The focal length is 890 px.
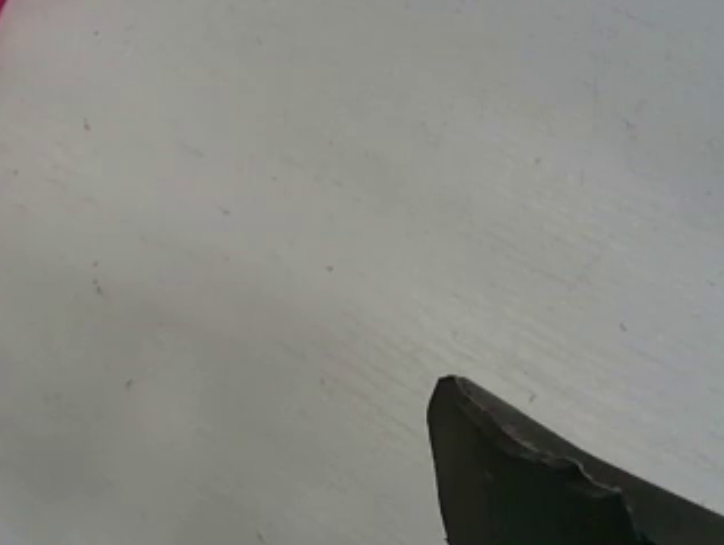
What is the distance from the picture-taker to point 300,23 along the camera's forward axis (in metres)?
0.300

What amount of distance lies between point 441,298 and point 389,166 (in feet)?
0.149

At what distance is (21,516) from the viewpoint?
10.30 inches

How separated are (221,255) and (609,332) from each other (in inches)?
4.67

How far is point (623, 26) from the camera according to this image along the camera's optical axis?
29.6cm

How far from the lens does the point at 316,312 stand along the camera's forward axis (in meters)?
0.275

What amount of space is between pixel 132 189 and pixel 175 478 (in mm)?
95

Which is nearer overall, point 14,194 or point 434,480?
point 434,480

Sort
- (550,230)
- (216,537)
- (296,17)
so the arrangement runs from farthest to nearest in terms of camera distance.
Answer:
(296,17)
(550,230)
(216,537)

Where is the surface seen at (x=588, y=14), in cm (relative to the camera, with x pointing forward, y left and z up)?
(29.7, -7.1, 8.2)

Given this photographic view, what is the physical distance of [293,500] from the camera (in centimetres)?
26.1

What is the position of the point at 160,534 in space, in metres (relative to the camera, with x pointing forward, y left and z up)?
(0.259, 0.061, -0.079)

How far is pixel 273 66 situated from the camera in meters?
0.296

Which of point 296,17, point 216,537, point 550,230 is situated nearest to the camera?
point 216,537

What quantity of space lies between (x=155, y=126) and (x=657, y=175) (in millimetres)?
158

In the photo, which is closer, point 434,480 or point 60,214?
point 434,480

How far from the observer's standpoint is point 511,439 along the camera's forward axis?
0.388 feet

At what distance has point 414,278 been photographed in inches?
10.92

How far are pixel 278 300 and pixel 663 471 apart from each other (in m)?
0.121

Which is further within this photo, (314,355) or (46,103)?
(46,103)

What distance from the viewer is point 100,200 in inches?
11.28

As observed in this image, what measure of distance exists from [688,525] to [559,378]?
0.583ft

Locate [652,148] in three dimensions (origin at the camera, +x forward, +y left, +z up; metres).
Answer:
(0.285, -0.087, 0.037)
